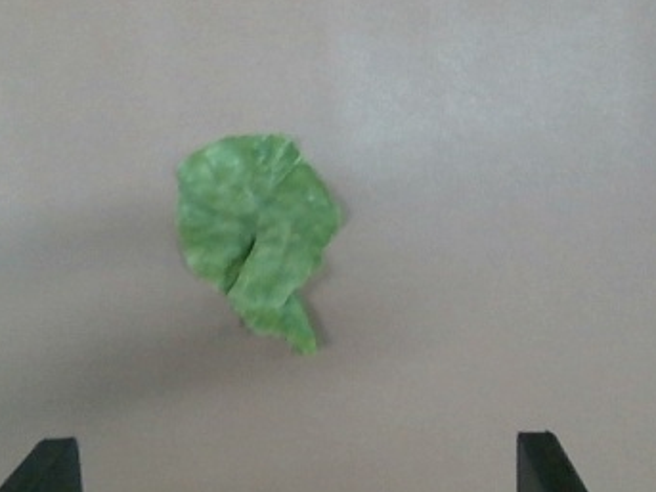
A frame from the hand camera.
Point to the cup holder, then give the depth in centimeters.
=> not in view
